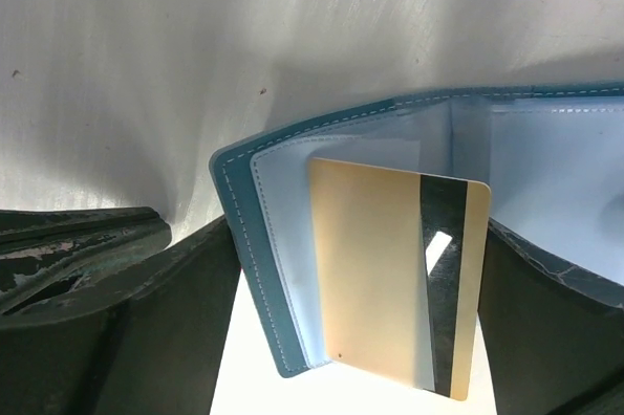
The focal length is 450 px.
1. Does the gold-yellow credit card have a width above 0.06 meters?
No.
2. To reach the gold-yellow credit card, which way would the card holder near (599, 157) need to slide across the image, right or left?
Left.
3. relative to the card holder near (599, 157), is the gold-yellow credit card down or up in the photo
Down.
